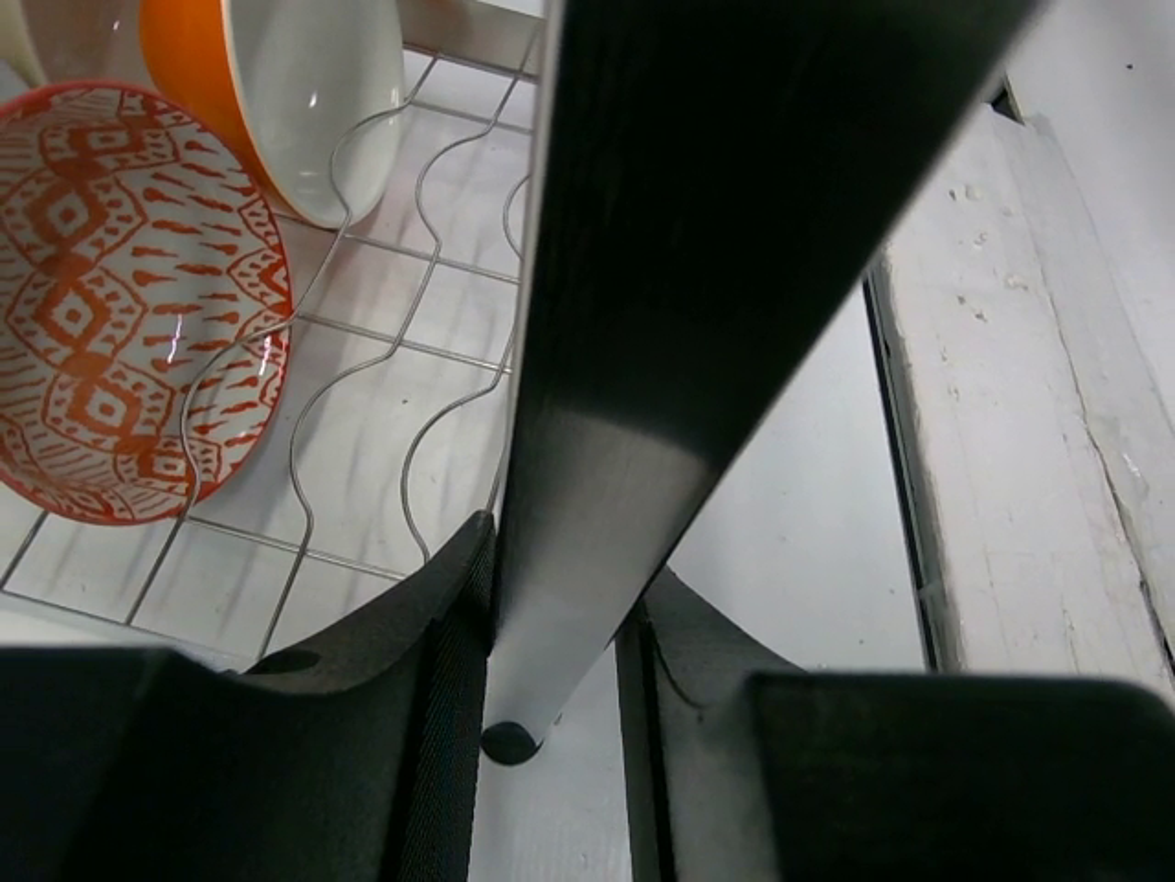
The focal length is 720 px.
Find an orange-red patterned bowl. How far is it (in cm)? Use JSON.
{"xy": [140, 289], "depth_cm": 24.4}
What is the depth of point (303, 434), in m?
0.288
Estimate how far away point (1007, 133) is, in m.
0.441
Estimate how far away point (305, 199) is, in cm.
28.2
